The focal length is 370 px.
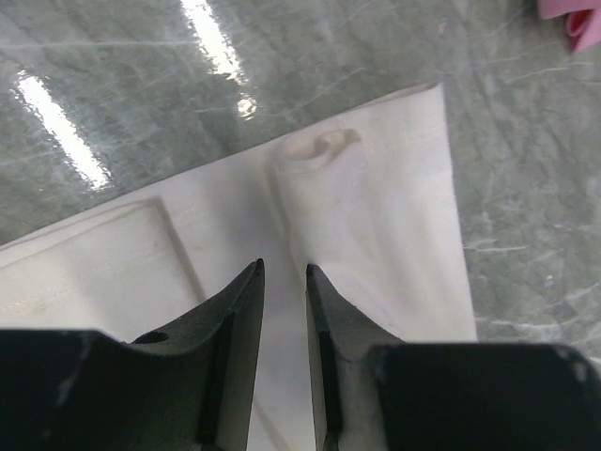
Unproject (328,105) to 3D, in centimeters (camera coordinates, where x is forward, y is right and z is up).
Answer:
(15.3, 1.2, 5.1)

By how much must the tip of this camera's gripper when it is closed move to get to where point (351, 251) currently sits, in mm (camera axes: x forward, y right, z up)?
(25, 31, 7)

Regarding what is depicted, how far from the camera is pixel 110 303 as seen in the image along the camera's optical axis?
155 mm

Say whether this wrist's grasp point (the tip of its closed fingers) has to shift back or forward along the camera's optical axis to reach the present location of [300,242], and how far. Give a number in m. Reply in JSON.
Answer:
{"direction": "forward", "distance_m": 0.019}

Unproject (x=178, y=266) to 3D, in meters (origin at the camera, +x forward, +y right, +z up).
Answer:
(0.158, -0.052, -0.017)

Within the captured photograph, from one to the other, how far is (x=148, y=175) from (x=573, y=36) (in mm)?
201

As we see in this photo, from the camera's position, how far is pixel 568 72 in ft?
0.58

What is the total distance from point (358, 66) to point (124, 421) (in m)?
0.15

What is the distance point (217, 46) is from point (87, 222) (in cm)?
8.4

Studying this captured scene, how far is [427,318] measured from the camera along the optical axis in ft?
0.64

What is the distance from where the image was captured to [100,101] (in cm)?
13.2

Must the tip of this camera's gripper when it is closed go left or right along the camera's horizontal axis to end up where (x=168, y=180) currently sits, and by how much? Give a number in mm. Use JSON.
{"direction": "left", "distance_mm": 46}

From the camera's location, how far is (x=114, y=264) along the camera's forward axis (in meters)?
0.15

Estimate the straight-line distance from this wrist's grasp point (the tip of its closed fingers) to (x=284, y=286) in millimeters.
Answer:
26

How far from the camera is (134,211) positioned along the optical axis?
147mm

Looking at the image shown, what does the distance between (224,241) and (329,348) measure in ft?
0.32

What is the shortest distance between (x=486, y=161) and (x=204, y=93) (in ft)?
0.45

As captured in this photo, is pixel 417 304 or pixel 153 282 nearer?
pixel 153 282

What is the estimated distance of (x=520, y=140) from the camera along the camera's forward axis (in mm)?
182

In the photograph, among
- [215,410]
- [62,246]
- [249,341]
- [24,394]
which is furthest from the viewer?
[62,246]

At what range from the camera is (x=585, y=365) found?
3.2 cm

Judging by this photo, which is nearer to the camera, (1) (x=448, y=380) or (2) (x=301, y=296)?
(1) (x=448, y=380)

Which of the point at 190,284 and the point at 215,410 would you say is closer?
the point at 215,410

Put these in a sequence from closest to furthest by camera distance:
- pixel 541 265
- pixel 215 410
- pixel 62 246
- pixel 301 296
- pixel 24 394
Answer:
pixel 24 394, pixel 215 410, pixel 62 246, pixel 301 296, pixel 541 265

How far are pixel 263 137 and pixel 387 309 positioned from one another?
0.11 meters

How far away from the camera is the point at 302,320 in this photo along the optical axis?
182mm

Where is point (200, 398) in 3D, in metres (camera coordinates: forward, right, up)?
(0.063, -0.017, -0.030)
